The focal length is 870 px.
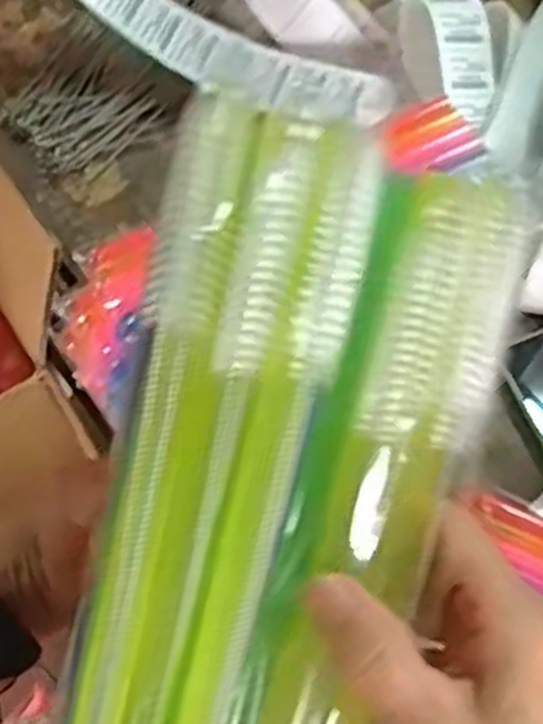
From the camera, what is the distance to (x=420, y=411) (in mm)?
251

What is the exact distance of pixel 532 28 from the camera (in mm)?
697

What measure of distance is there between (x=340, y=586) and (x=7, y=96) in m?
0.65

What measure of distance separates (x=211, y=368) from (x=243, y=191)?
4.8cm

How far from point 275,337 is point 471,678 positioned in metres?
0.11

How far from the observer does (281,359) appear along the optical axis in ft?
0.78

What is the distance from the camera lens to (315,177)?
0.777ft

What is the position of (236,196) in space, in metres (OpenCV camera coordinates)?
(-0.009, -0.043, 0.240)

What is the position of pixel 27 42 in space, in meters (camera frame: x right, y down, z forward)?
(-0.214, -0.275, 0.809)

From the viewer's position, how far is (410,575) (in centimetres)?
25.1

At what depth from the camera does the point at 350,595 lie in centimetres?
24.4

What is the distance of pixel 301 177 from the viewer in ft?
0.78

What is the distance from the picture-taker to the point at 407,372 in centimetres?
24.8

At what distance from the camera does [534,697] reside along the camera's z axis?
0.23 meters

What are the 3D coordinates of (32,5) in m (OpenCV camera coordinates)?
(-0.212, -0.309, 0.820)
